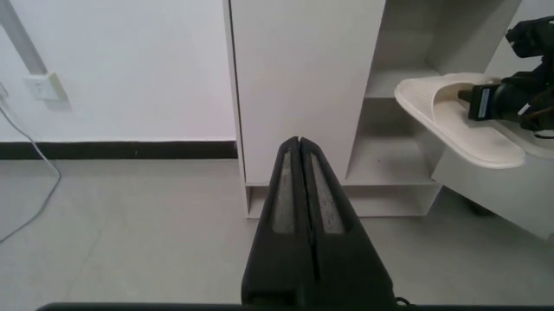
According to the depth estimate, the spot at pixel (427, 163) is 62.6 cm from the camera.
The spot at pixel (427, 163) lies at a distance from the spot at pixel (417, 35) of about 28.3 cm.
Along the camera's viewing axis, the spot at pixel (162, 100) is 70.8 cm out.
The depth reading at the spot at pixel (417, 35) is 60.9 cm.
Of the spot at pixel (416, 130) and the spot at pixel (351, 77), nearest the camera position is the spot at pixel (351, 77).
